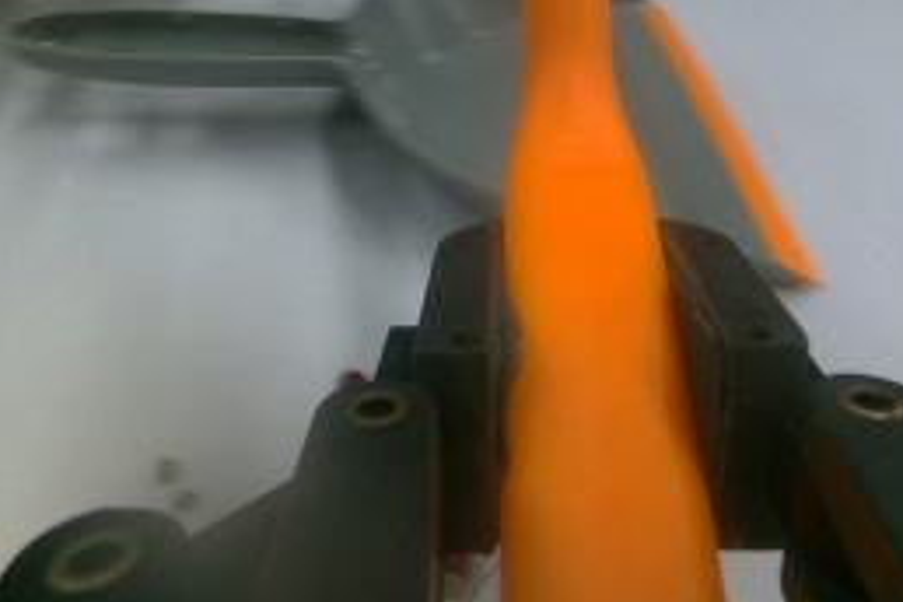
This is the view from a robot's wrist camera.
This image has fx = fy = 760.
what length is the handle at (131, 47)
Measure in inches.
4.0
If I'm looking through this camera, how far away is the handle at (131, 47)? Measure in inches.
9.3
